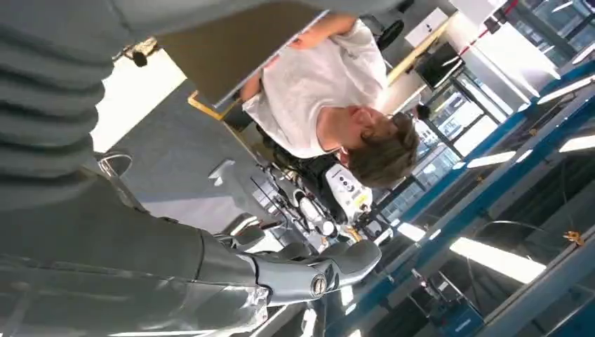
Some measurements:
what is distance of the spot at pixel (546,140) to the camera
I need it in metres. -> 3.58
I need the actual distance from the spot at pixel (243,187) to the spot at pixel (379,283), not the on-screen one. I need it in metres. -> 2.31
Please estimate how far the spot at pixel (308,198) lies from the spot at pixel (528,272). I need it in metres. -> 1.71
